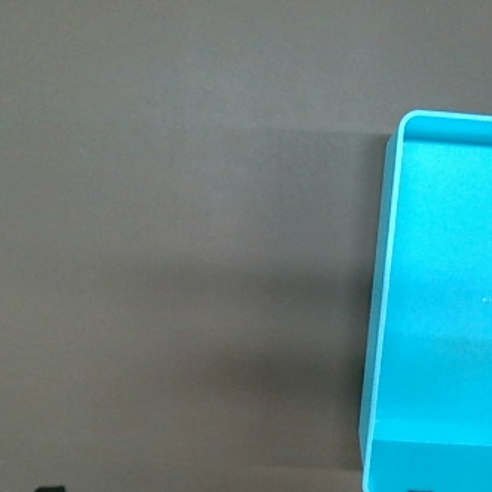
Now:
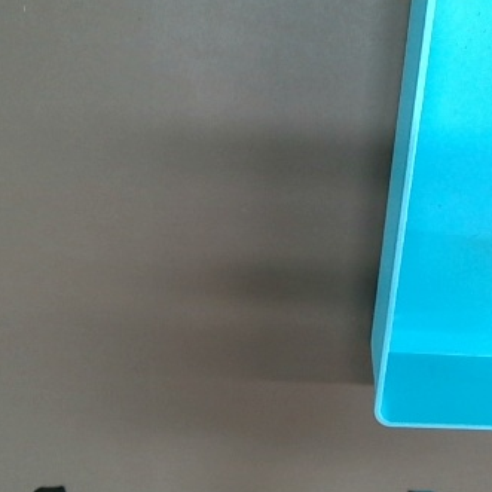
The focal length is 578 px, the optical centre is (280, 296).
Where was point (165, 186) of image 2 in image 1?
[184, 291]
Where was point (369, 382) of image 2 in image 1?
[358, 468]
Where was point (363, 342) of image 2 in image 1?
[351, 431]
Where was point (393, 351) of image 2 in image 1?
[377, 438]
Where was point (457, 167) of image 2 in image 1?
[427, 279]
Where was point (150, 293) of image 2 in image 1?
[165, 384]
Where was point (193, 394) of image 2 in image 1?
[198, 479]
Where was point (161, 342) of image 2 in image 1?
[171, 429]
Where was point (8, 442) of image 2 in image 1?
out of view
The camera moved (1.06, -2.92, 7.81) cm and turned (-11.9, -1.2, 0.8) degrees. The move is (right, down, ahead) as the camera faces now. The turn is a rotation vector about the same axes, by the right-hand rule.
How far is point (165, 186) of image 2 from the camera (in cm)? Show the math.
In image 1: (184, 291)
Lens distortion: small
With the camera's turn undone = (184, 291) rotated by (11.9, 1.2, -0.8) degrees = (193, 170)
Shift in x = 193 − 165 = 28 px
Pixels from centre = 193 − 280 = -87 px
Depth = (focal length × move right − pixels from centre × move ahead) / shift = (578 × 1.06 − (-87) × 7.81) / 28 = (612.68 − (-679.47)) / 28 = 1292.15 / 28 = 46.1 cm
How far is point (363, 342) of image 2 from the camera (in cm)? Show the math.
In image 1: (351, 431)
Lens distortion: small
With the camera's turn undone = (351, 431) rotated by (11.9, 1.2, -0.8) degrees = (362, 308)
Shift in y = 308 − 342 = -34 px
Pixels from centre = 308 − 296 = 12 px
Depth = (focal length × move down − pixels from centre × move ahead) / shift = (578 × (-2.92) − 12 × 7.81) / (-34) = (-1687.76 − 93.72) / (-34) = -1781.48 / (-34) = 52.4 cm
